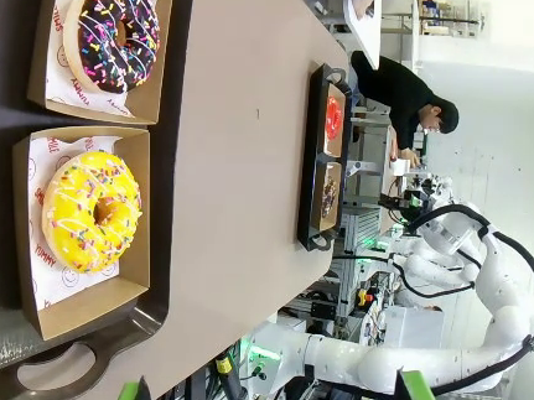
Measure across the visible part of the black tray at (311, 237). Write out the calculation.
Real size: about 41.7 cm
Edge pixels: (318, 247), (333, 69)
Size in the image = sqrt((333 - 318)^2 + (247 - 69)^2) = 179 px
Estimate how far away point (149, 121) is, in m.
0.37
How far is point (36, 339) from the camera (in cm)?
31.2
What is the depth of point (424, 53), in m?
4.31
